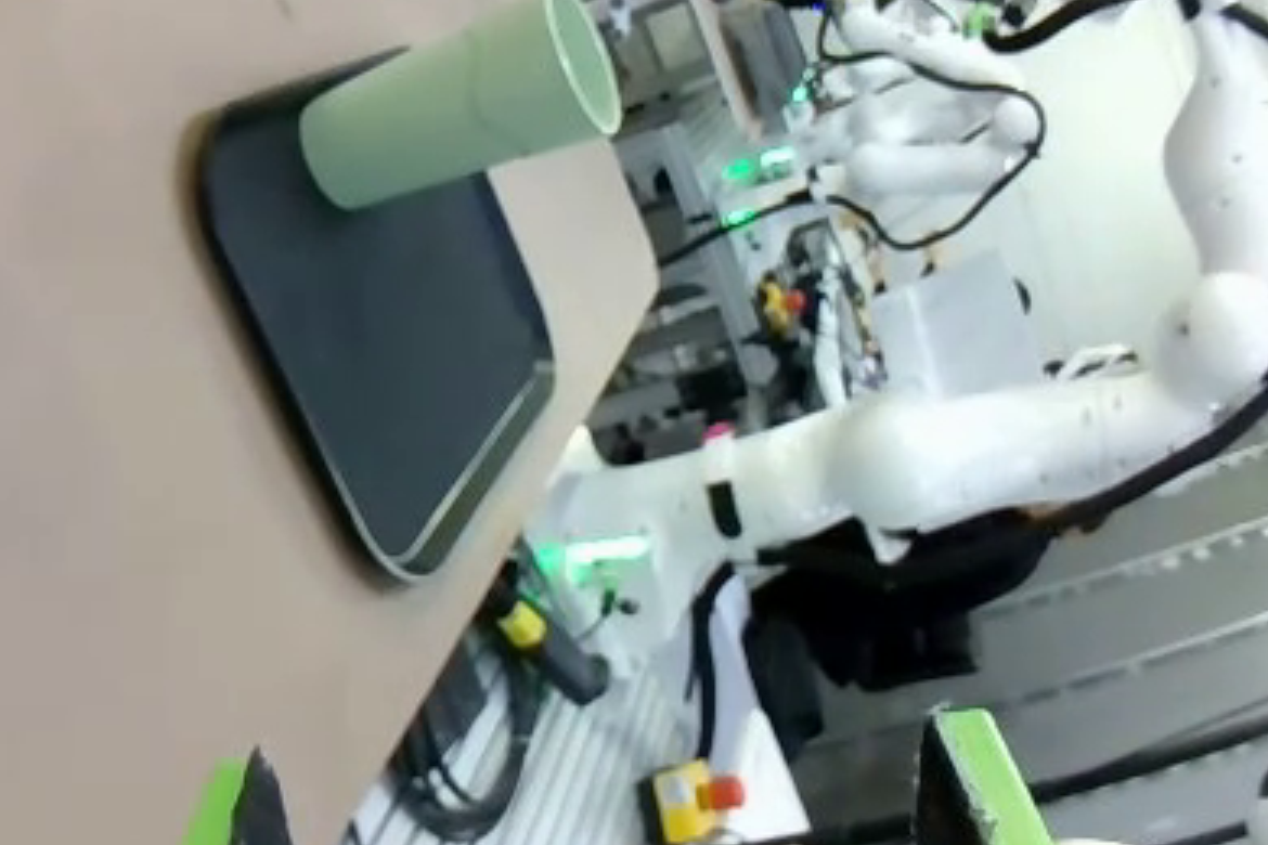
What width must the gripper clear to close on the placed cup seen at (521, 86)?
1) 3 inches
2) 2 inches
1) 3 inches
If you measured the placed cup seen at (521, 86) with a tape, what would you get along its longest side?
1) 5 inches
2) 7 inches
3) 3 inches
2) 7 inches
